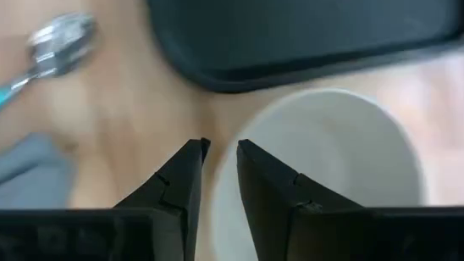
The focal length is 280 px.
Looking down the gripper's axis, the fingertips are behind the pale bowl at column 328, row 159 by 13.9 cm.
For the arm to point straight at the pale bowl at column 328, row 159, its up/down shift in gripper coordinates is 8.6 cm down.
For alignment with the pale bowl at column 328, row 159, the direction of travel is right.
